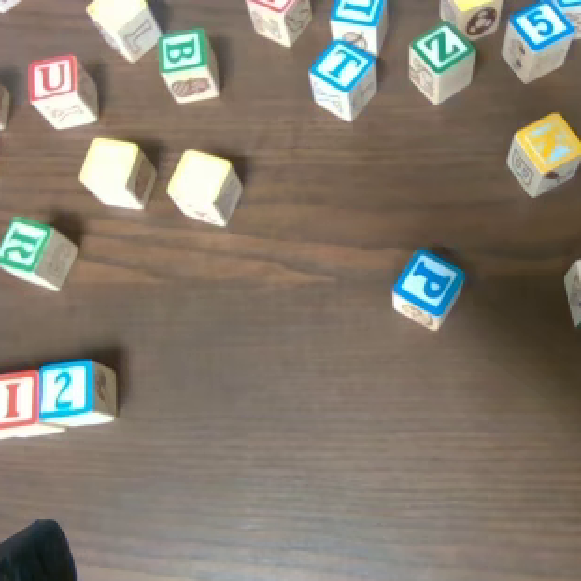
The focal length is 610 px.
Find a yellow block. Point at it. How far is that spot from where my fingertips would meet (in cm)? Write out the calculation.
Where the fingertips would meet: at (360, 556), depth: about 9.5 cm
Yellow block: at (552, 146), depth: about 34.1 cm
Ahead = object depth - fingertip depth = 34.1 - 9.5 = 24.6 cm
Right of the fingertips: about 10.7 cm
Down from the fingertips: about -14.0 cm
Distance = sqrt(ahead^2 + right^2 + down^2) = sqrt(24.6^2 + 10.7^2 + (-14.0)^2) = 30.3 cm
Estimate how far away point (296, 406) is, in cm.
34.4
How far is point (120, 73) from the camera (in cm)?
41.2
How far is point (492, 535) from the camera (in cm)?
31.8
